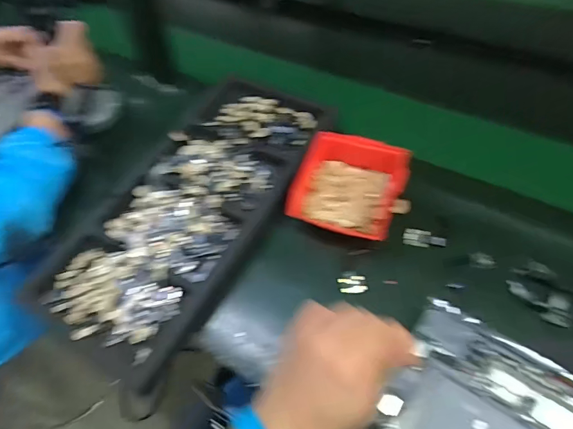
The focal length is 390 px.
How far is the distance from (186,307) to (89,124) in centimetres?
34.8

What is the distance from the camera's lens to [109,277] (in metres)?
0.499

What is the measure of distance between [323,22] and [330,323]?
0.867 meters

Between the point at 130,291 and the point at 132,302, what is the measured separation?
1.6 centimetres

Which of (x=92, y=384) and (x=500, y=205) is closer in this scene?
(x=500, y=205)

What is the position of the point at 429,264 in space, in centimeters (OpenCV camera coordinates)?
(18.5, 6.5, 51.5)

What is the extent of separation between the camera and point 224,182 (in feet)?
1.895

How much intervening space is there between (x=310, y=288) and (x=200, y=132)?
296mm

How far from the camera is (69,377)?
110.9 centimetres

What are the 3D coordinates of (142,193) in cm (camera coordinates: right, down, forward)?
(-21.3, -3.1, 56.8)

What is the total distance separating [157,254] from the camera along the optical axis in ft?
1.697

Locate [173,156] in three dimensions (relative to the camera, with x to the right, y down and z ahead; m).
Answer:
(-0.177, -0.091, 0.606)

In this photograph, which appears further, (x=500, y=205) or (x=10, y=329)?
(x=10, y=329)

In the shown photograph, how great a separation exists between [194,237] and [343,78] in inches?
28.15

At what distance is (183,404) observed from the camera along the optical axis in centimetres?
106.0

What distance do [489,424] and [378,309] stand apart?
0.183 m

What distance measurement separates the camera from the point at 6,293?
64.0cm

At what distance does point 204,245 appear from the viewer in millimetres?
521

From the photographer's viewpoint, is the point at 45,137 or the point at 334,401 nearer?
the point at 334,401

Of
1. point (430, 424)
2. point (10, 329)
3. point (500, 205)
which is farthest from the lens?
point (10, 329)

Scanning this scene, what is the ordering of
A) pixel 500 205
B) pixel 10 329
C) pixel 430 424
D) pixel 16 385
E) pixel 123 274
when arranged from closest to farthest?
pixel 430 424, pixel 123 274, pixel 500 205, pixel 10 329, pixel 16 385

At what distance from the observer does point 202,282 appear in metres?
0.486

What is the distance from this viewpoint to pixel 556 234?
503mm
